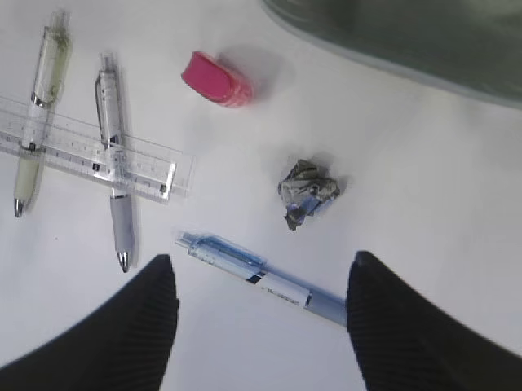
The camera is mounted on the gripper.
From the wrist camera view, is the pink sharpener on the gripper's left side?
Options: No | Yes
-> Yes
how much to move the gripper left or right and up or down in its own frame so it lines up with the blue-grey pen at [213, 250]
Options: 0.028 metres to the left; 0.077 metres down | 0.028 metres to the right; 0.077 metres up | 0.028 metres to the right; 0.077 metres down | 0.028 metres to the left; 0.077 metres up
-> 0.028 metres to the left; 0.077 metres down
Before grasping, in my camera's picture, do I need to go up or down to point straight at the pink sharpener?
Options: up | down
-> up
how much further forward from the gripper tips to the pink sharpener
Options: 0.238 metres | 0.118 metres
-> 0.118 metres
